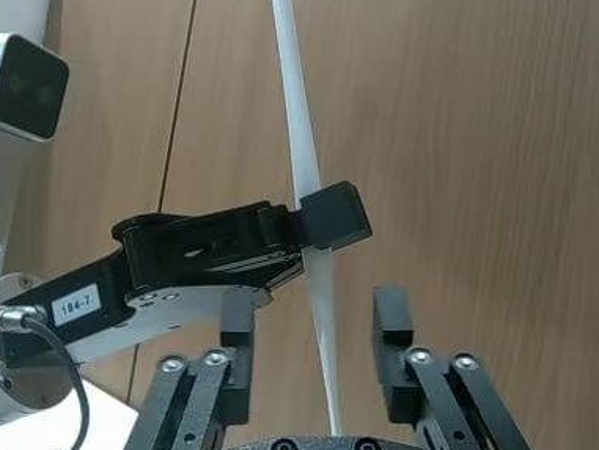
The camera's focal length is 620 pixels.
How far away from the viewer does pixel (580, 88) sit?
(A) 208.2 centimetres
(B) 455.8 centimetres
(C) 43.4 centimetres
(D) 95.1 centimetres
(C)
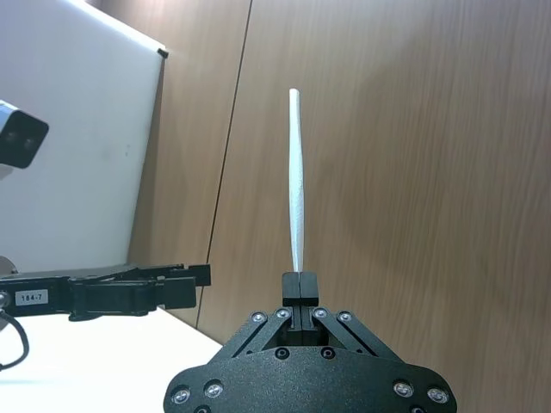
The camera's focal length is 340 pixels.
How far away from the viewer does pixel (532, 249) sit?
(A) 51.0 centimetres
(B) 104.5 centimetres
(C) 73.0 centimetres
(D) 35.6 centimetres
(D)
